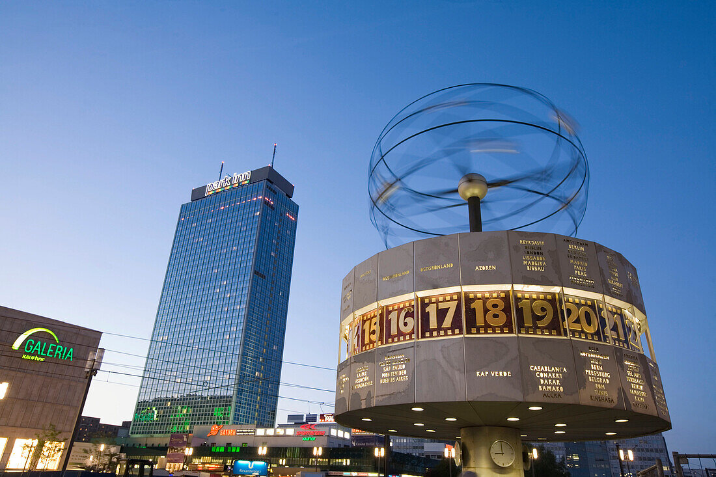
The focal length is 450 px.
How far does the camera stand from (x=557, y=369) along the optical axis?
15094mm

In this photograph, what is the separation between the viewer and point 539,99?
19234 millimetres

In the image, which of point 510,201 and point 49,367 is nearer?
point 510,201

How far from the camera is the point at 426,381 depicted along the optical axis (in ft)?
52.0

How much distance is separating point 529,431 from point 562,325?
8.14 m

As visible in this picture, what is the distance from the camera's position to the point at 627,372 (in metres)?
15.9

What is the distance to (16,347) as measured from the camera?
51.2 meters

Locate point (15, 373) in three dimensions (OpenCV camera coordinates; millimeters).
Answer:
(-38803, 15256, 51000)

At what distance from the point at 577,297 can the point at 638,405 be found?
13.5ft

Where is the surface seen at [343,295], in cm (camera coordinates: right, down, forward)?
(-70, 270, 2152)

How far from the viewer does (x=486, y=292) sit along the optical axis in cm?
1669

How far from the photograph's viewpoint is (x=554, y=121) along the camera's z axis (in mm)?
19391

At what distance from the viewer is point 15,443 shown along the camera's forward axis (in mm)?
49281

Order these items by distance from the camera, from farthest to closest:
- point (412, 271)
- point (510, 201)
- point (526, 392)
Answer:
1. point (510, 201)
2. point (412, 271)
3. point (526, 392)

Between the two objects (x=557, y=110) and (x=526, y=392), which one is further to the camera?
(x=557, y=110)

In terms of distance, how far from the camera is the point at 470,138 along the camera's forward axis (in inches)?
762

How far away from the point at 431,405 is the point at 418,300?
3853mm

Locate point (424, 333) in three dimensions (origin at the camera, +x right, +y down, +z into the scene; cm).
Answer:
(248, 354, 1677)

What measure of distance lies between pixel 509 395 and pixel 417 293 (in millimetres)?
4871

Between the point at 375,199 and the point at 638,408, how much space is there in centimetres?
1424

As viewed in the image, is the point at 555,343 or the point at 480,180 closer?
the point at 555,343

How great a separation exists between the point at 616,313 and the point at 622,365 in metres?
2.09

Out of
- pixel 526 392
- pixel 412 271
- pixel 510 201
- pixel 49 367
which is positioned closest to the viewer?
pixel 526 392
